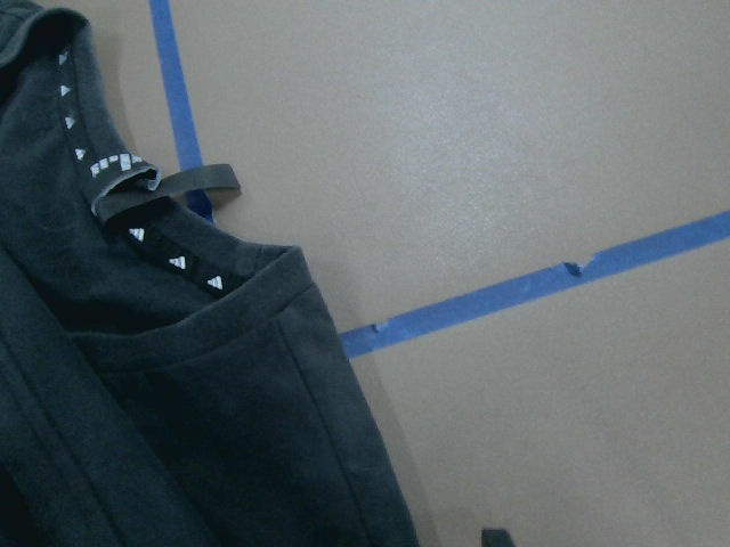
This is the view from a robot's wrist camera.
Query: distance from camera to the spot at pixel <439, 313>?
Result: Looks like 190 mm.
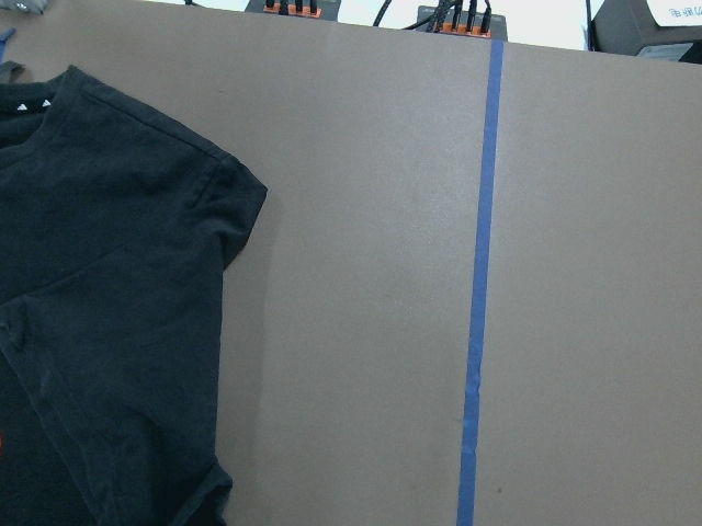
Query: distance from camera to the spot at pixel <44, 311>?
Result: Looks like 340 mm.
